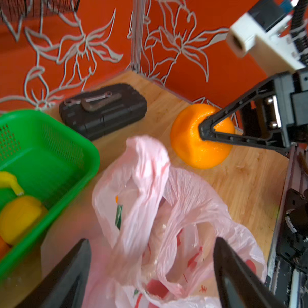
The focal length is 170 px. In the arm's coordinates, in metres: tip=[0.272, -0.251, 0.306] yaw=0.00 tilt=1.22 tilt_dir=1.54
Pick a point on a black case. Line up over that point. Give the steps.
Black case: pixel (103, 117)
Spot straight below the gripper: (132, 297)
Error right in the picture ≈ -0.105 m
Error up in the picture ≈ 0.358 m
Picture right, in the arm's axes = (cos(yaw), sin(yaw)) = (cos(0.00), sin(0.00)) = (1.000, 0.000)
Picture up, in the arm's axes = (-sin(yaw), cos(yaw)) = (0.000, 1.000)
Move = error right * picture right + error up * picture up = -0.105 * (1.000, 0.000) + 0.358 * (0.000, 1.000) = (-0.105, 0.358) m
Goal = tip + move = (0.272, -0.251) + (-0.105, 0.358) = (0.167, 0.107) m
Distance to move = sqrt((-0.105)^2 + 0.358^2) = 0.373 m
Lined up to begin with (within 0.02 m)? 0.373 >= 0.02, so no
